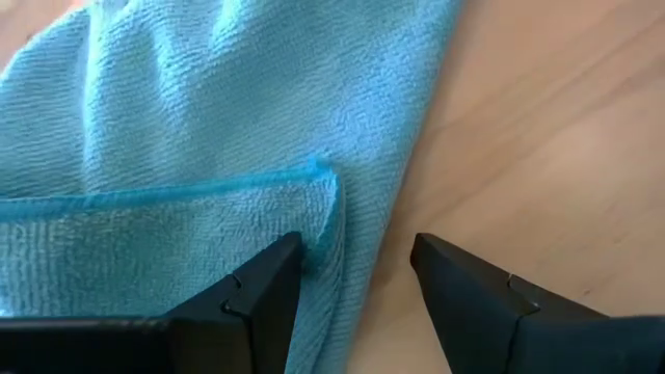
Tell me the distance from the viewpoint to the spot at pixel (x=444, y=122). 10.3 cm.
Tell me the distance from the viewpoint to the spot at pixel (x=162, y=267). 11.5 cm.
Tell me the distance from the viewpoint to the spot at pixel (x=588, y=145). 9.2 cm.
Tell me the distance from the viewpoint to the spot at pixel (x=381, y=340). 10.7 cm.
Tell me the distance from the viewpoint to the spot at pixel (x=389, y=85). 10.6 cm.
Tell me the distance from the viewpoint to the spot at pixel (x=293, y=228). 10.9 cm.
